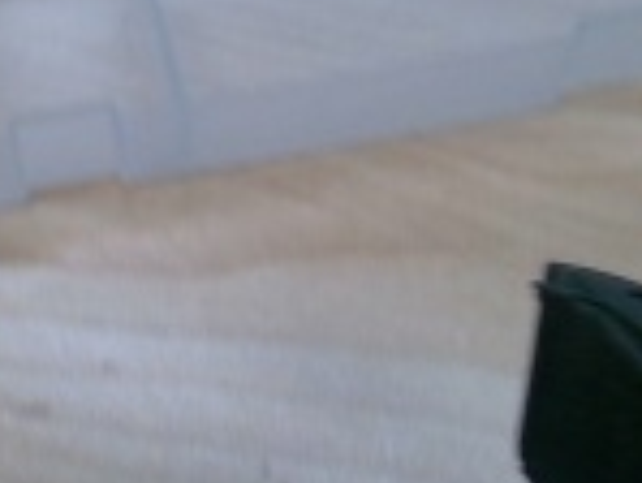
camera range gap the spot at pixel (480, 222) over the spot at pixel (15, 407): 0.03 metres
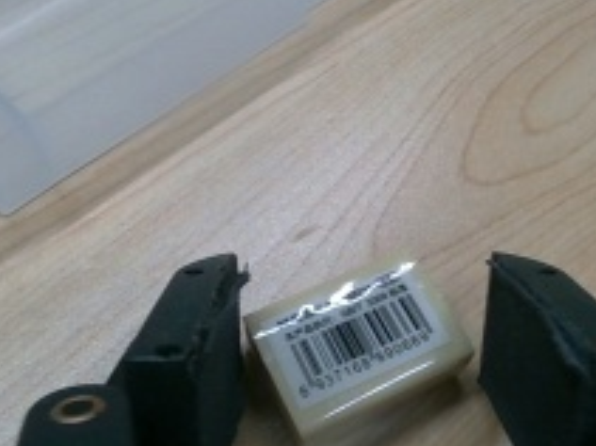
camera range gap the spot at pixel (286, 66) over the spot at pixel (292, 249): 0.03 metres
